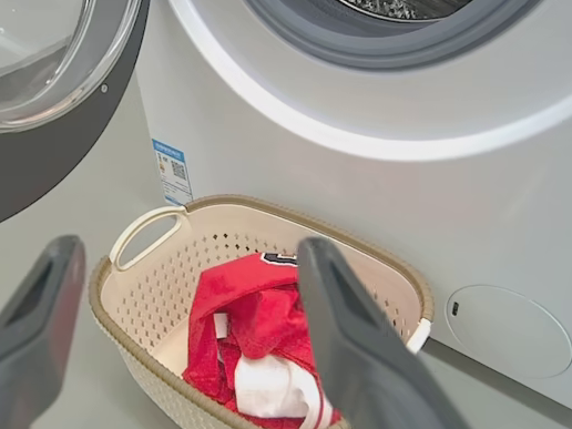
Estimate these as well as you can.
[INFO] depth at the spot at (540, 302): 19.8 inches
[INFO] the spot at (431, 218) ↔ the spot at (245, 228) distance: 7.5 inches
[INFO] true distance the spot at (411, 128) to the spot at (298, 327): 7.8 inches
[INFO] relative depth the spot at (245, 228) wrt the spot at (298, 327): 4.5 inches
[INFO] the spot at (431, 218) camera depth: 20.6 inches
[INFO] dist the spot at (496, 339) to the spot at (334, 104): 10.6 inches
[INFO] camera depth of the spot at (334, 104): 21.1 inches
